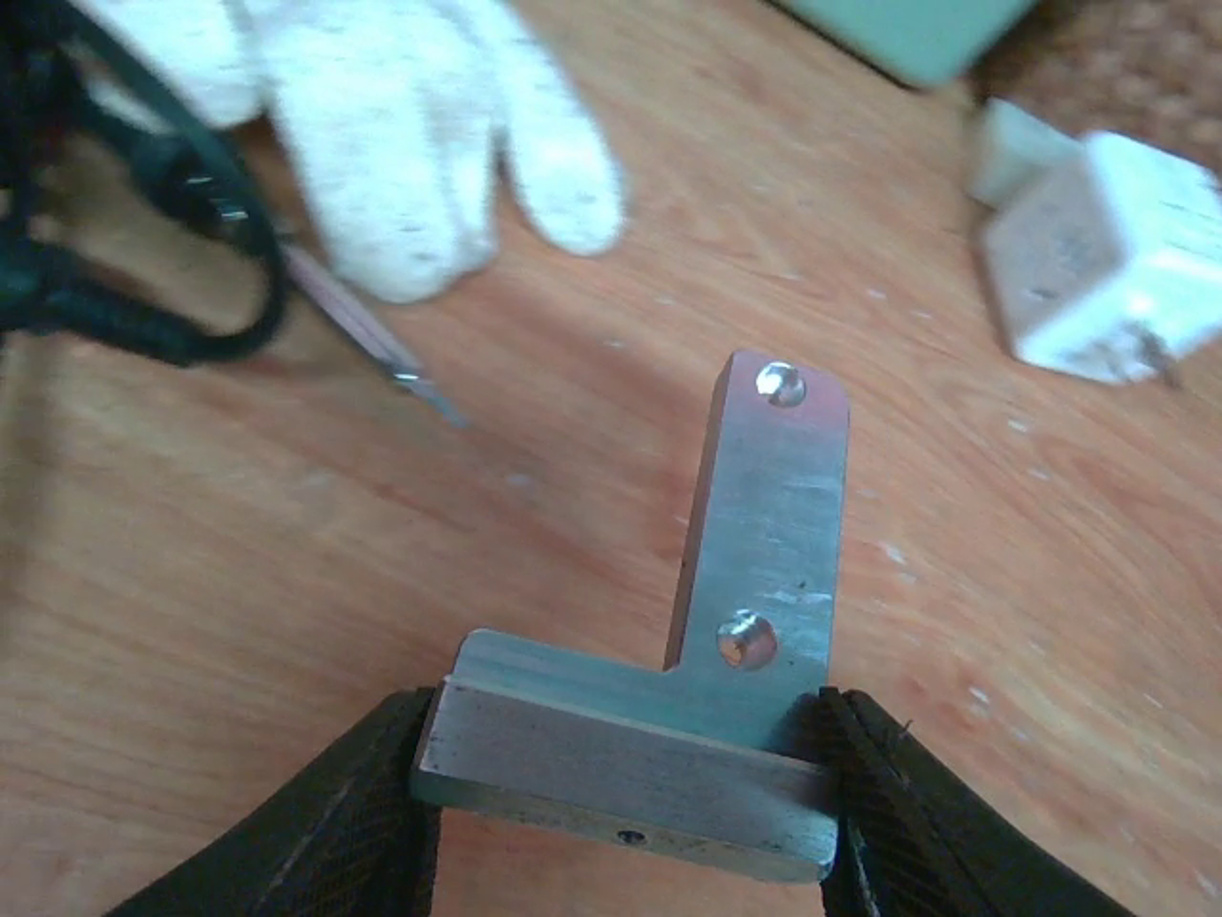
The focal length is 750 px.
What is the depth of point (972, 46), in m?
0.289
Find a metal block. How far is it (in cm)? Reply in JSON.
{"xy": [676, 763], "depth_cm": 8.2}
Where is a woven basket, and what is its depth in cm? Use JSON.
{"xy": [1131, 67], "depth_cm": 28.7}
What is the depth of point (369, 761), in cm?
7.1
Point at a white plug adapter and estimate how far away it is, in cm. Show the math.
Location: (1104, 249)
Opposite edges: (1101, 132), (1101, 381)
Size in pixels = 381 - 132 = 249 px
Actual size ~ 8.2 cm
Depth = focal length * actual size / size in pixels = 750 * 8.2 / 249 = 24.7 cm
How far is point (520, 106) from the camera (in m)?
0.188
